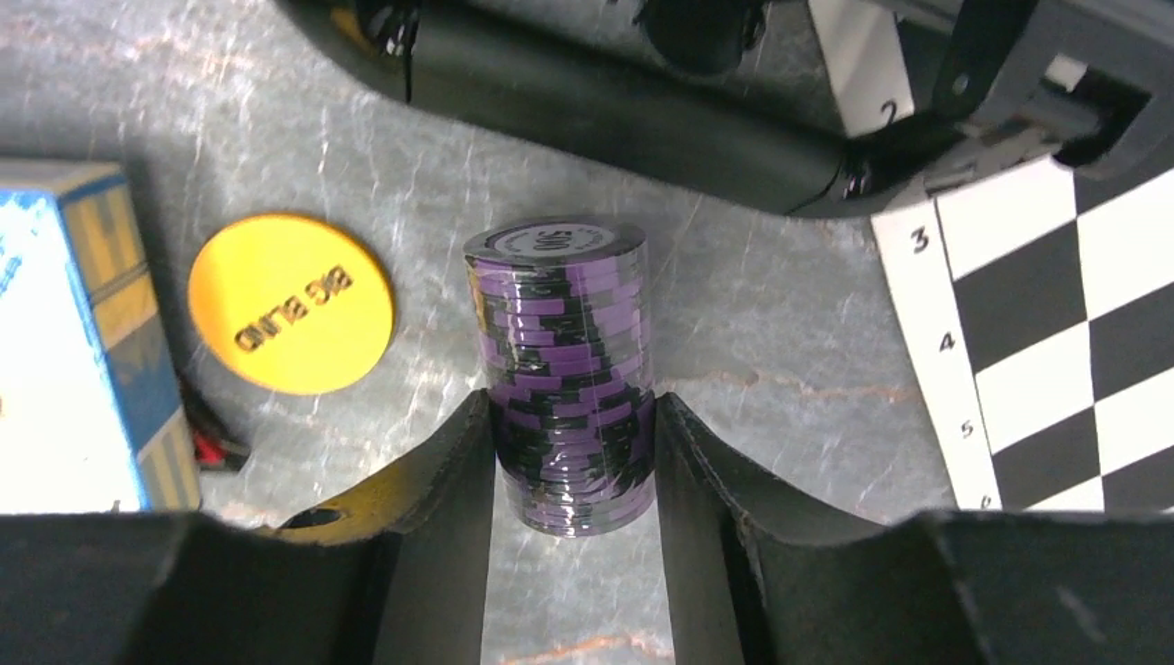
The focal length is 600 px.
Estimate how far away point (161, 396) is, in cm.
13.7
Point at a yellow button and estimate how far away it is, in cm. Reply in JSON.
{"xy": [287, 287], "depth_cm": 14.4}
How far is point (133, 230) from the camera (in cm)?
12.6
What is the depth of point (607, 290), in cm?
11.8
